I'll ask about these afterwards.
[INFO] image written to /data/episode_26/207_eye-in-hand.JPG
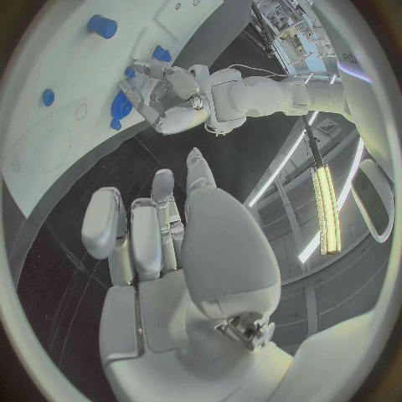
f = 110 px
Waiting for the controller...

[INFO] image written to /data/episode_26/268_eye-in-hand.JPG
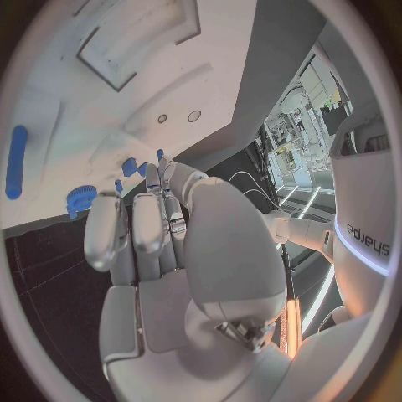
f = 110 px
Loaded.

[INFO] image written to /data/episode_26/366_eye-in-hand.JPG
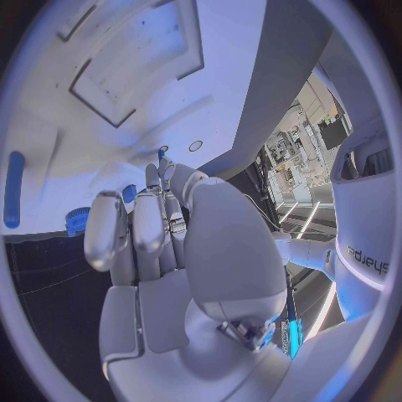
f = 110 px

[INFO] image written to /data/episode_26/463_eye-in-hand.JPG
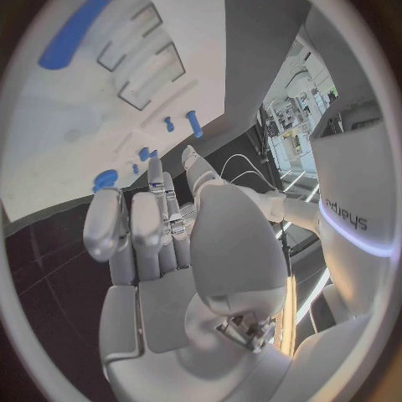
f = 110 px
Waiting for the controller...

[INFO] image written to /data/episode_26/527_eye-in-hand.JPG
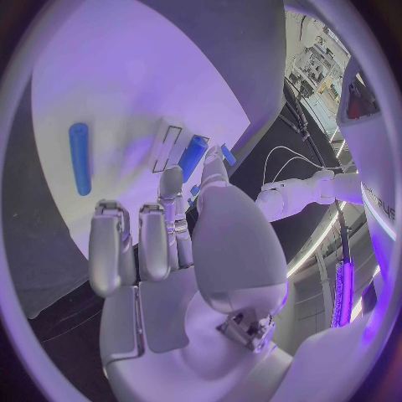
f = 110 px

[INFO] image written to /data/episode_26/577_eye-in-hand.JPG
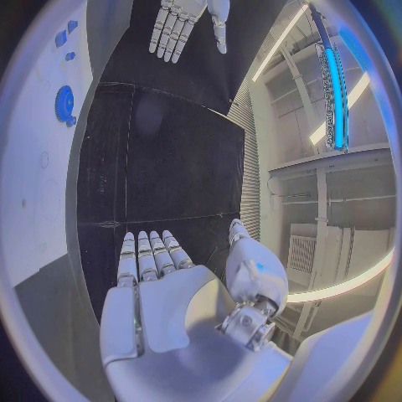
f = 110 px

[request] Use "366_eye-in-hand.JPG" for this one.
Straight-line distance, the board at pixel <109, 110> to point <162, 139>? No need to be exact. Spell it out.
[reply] eight centimetres
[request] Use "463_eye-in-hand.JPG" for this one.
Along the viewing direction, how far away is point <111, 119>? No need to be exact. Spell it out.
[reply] eleven centimetres
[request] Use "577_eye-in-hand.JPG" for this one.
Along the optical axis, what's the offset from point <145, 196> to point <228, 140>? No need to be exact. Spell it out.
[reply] thirty-four centimetres
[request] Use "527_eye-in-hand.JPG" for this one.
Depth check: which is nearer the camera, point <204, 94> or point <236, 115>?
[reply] point <204, 94>
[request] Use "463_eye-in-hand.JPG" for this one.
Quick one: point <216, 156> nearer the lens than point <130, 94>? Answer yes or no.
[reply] no
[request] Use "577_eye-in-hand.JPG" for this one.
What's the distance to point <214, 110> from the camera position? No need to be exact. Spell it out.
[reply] eighty-seven centimetres
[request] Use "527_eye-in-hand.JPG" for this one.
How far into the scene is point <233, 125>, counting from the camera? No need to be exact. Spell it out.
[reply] twenty-two centimetres
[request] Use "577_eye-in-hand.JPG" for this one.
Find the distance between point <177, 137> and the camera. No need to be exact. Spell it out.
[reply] seventy centimetres
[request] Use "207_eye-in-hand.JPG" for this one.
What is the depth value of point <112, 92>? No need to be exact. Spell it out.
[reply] fourteen centimetres
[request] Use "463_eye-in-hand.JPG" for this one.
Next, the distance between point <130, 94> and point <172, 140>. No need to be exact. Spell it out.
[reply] nineteen centimetres
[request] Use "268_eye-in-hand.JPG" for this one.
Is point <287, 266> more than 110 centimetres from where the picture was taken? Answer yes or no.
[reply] no
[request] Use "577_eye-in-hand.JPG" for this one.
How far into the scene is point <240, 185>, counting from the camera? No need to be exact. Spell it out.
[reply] one hundred seven centimetres
